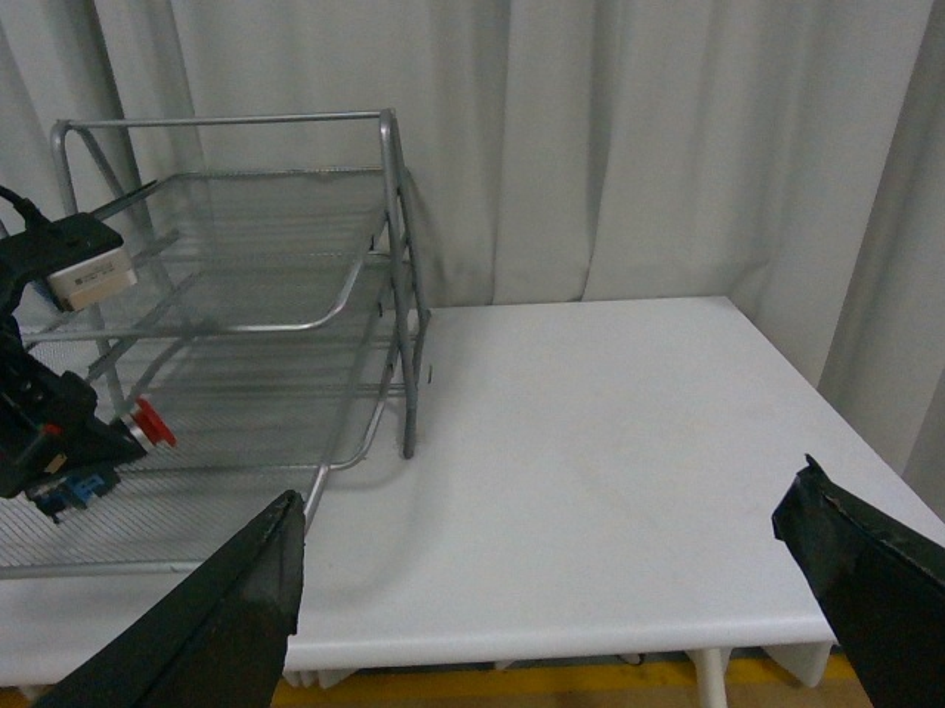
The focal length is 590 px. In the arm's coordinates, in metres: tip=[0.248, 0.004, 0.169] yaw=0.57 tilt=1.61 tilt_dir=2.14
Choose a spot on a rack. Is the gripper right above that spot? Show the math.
Rack: pixel (394, 221)
Where the gripper would land: below the image
Error right in the image ~ -0.074 m
Error up in the image ~ 0.404 m
Image right, in the arm's axes = (cos(yaw), sin(yaw)) = (cos(0.57), sin(0.57)) = (0.842, 0.540)
Image up, in the arm's axes = (-sin(yaw), cos(yaw)) = (-0.540, 0.842)
Move = error right * image right + error up * image up = -0.074 * (0.842, 0.540) + 0.404 * (-0.540, 0.842) = (-0.280, 0.300) m
Target = tip + move = (0.248, 0.004) + (-0.280, 0.300) = (-0.032, 0.304) m
Distance to move = sqrt((-0.280)**2 + 0.300**2) = 0.410 m
Lined up (within 0.02 m)? 0.410 >= 0.02, so no
